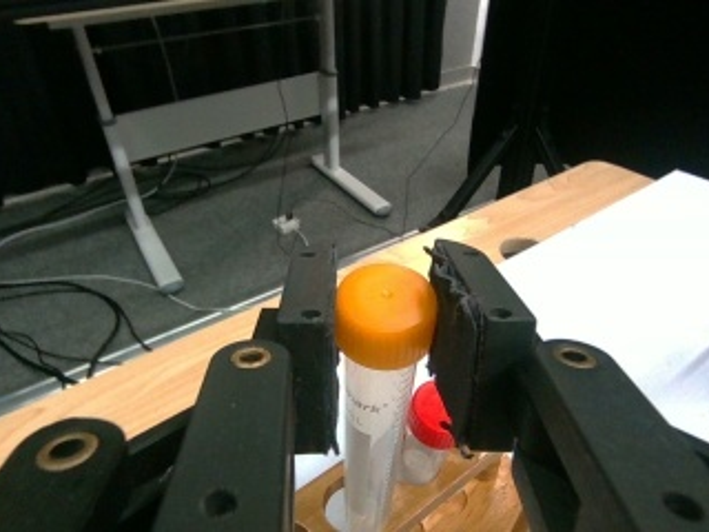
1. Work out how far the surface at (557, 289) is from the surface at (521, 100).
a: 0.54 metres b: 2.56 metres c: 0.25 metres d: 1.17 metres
d: 1.17 metres
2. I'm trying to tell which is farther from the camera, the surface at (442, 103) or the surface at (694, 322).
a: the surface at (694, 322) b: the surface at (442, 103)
b: the surface at (442, 103)
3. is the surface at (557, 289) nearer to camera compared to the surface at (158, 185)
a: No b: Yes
b: Yes
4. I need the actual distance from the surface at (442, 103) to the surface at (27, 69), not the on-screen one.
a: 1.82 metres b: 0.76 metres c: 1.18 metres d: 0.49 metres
a: 1.82 metres
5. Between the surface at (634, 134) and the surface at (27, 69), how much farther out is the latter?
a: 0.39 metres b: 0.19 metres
a: 0.39 metres
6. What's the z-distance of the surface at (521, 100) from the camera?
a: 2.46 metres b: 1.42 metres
b: 1.42 metres
